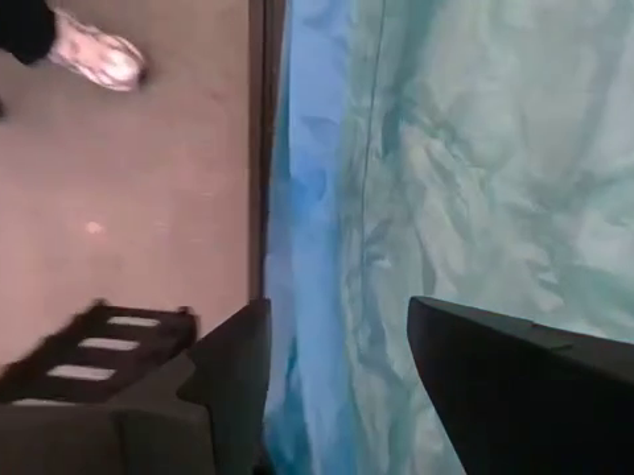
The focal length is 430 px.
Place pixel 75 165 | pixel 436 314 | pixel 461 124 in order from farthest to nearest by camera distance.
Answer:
pixel 75 165
pixel 461 124
pixel 436 314

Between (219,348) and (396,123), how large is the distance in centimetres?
13.8

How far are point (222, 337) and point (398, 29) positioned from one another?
0.146m

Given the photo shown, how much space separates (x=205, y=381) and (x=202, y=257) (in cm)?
99.1

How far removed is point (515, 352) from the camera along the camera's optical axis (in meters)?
0.062

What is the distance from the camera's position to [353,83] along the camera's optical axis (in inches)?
7.16

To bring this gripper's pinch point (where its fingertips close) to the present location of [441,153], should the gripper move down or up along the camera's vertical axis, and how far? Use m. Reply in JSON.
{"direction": "up", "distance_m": 0.055}

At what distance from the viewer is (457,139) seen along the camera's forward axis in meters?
0.184

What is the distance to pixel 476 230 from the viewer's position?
191 mm

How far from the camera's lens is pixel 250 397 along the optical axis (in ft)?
0.274

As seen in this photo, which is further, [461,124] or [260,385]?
[461,124]

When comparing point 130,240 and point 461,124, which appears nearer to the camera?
point 461,124

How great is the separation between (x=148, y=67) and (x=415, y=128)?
0.895m

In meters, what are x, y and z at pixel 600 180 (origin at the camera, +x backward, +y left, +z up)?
(-0.183, -0.118, 0.024)

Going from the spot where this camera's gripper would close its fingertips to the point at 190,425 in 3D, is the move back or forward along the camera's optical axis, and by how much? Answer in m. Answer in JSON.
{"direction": "back", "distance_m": 0.053}

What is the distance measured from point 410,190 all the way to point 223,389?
14.2cm

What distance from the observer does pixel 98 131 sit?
0.956m

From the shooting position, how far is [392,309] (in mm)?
198

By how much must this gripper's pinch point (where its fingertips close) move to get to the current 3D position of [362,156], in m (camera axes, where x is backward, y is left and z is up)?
(-0.080, -0.014, 0.055)

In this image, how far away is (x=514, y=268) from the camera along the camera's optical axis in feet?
0.626

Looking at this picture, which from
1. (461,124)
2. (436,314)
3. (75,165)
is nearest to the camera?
(436,314)

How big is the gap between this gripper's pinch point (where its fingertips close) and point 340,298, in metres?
0.091

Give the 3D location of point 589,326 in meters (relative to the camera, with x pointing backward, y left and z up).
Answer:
(-0.190, -0.119, -0.039)

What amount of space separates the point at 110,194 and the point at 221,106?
0.345m

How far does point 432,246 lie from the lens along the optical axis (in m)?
0.194

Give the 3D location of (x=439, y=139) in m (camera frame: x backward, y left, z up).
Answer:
(-0.185, -0.052, 0.042)

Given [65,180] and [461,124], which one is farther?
[65,180]
